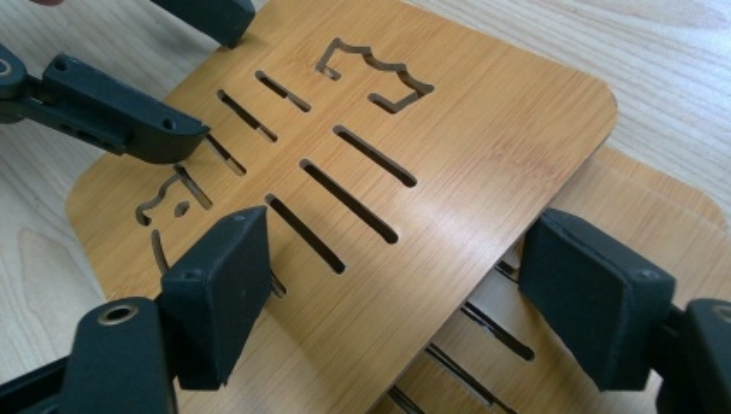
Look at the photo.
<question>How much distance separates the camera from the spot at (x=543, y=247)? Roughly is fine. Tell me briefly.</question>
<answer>Roughly 8 cm from the viewpoint.</answer>
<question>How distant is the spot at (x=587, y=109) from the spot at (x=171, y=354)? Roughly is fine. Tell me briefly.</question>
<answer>About 12 cm apart.</answer>
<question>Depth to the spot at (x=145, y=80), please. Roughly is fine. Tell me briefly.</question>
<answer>It's 16 cm away.</answer>
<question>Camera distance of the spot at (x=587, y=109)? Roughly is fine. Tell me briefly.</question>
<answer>I'd say 11 cm.</answer>
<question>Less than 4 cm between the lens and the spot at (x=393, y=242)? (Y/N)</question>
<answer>N.</answer>
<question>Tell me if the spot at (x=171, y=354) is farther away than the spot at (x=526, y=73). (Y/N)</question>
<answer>N.</answer>
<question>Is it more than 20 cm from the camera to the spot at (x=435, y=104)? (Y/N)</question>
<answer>N.</answer>
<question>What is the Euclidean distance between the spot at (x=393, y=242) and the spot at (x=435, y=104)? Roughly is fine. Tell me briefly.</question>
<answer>Straight line: 5 cm.</answer>
